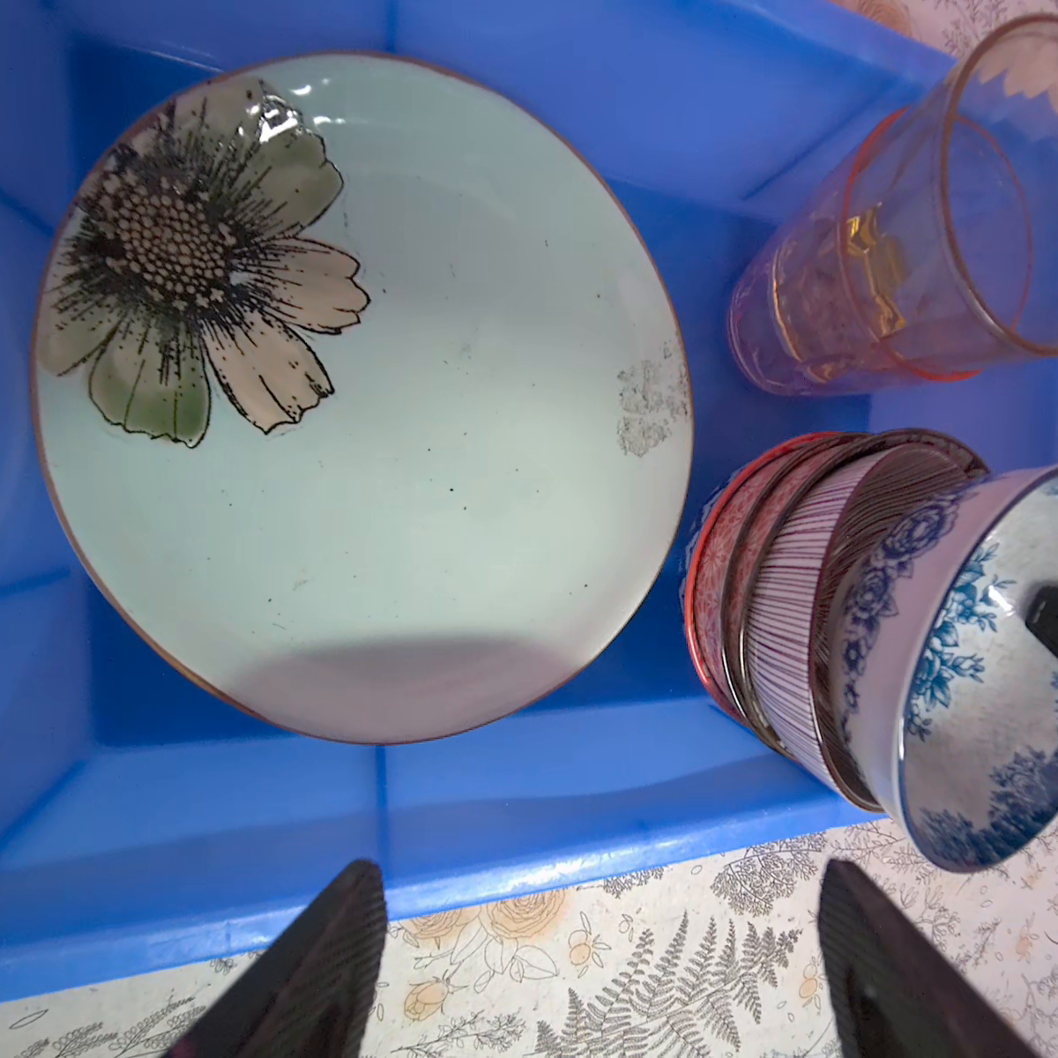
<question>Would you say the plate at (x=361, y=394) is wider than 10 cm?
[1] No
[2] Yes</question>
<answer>2</answer>
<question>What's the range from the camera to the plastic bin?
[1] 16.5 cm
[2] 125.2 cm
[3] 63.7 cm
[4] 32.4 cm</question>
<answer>1</answer>
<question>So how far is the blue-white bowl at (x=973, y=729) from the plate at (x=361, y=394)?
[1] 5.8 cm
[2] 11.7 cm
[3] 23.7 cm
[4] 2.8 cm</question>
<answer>3</answer>
